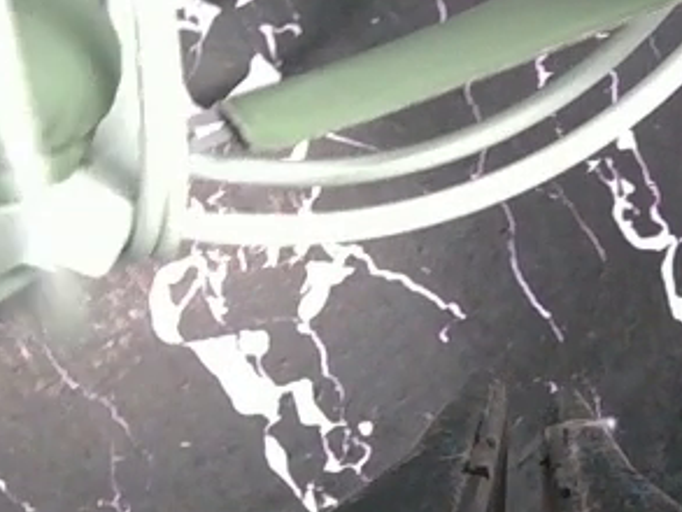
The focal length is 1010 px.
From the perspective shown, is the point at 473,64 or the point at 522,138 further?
the point at 522,138

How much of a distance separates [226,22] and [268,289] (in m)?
0.069

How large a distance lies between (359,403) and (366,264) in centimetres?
4.0

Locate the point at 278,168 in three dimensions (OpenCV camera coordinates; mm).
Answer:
(-15, -22, 267)

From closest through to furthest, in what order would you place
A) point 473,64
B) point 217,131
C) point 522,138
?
point 473,64 → point 217,131 → point 522,138

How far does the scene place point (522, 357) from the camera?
31.2 cm

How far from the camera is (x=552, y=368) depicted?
0.318 meters

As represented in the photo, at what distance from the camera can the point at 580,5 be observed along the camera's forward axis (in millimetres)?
188

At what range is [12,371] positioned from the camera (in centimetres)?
25.1

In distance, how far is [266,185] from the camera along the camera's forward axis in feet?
0.880

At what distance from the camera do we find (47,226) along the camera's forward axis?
15.1 centimetres

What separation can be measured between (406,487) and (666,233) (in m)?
0.255

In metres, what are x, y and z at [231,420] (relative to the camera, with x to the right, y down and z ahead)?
(-0.027, 0.043, 0.275)

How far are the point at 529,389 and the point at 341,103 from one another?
0.534 feet

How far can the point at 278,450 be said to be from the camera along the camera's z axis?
0.282 meters

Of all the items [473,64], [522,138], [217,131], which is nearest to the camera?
[473,64]

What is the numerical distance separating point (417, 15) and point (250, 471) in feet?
0.434

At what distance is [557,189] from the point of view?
0.308 metres

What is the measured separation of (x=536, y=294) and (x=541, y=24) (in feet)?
0.454

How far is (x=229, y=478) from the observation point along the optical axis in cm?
27.7

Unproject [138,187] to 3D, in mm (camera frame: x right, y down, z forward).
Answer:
(-30, -10, 163)

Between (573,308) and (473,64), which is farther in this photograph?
(573,308)
